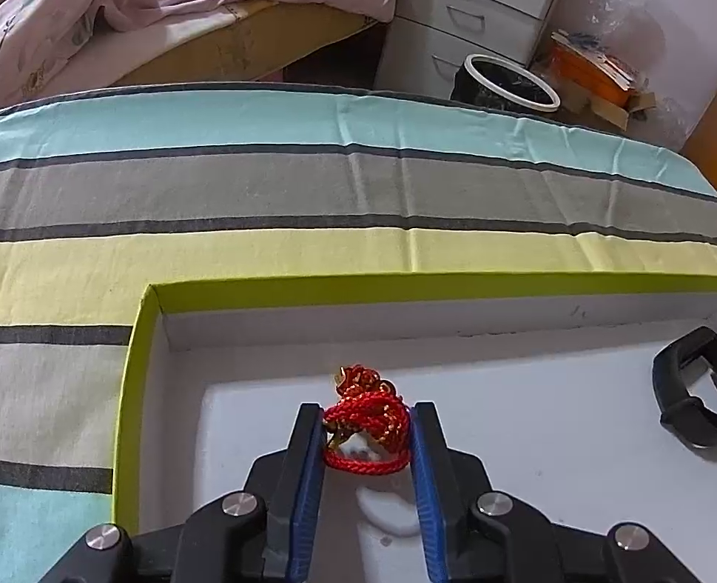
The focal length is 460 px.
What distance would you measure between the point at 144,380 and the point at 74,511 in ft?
0.160

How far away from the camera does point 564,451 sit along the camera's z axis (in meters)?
0.141

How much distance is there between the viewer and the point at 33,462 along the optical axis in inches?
4.24

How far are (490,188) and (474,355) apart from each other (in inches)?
4.20

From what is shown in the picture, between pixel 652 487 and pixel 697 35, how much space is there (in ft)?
5.216

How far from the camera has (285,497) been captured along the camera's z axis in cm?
7.8

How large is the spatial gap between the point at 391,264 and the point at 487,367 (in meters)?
0.057

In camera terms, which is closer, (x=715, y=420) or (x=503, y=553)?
(x=503, y=553)

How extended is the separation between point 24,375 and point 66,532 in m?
0.057

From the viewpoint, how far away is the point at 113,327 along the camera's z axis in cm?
14.3

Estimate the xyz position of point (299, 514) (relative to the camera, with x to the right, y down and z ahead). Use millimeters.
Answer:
(-11, 40, 74)

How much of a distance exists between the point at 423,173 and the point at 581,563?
19.5cm

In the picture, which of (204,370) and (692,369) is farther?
(692,369)

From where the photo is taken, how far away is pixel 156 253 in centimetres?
16.6

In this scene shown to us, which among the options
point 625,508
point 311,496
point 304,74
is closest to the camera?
point 311,496

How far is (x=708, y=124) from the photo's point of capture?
107.6 centimetres

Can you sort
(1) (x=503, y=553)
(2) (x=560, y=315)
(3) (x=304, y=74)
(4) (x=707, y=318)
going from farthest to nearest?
1. (3) (x=304, y=74)
2. (4) (x=707, y=318)
3. (2) (x=560, y=315)
4. (1) (x=503, y=553)

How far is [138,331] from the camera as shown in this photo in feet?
0.362

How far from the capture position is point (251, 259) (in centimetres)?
17.3

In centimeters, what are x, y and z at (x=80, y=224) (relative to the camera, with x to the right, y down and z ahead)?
(-11.9, -2.9, 16.8)

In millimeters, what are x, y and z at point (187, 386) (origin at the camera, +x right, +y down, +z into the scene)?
(-54, 29, 133)

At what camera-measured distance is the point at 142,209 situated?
0.178 meters

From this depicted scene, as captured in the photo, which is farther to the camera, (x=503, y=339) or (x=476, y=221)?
(x=476, y=221)
